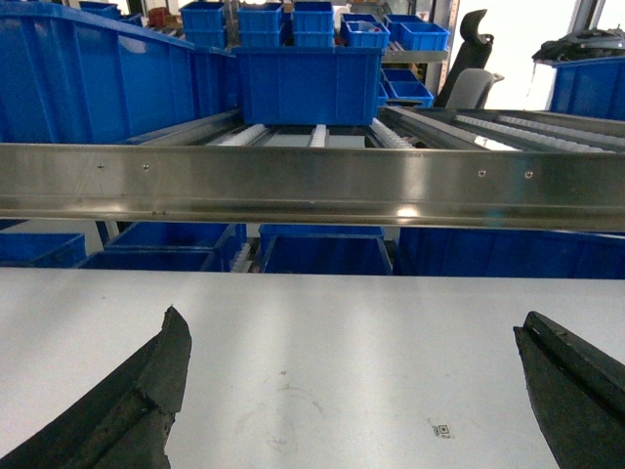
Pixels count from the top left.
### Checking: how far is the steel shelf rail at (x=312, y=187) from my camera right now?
I'd say 19.6 inches.

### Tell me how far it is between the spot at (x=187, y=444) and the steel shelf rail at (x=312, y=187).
12.2 inches or so.

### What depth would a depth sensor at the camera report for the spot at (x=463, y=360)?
The camera is 16.8 inches from the spot at (x=463, y=360).

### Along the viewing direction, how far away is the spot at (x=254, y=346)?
Depth: 17.4 inches.

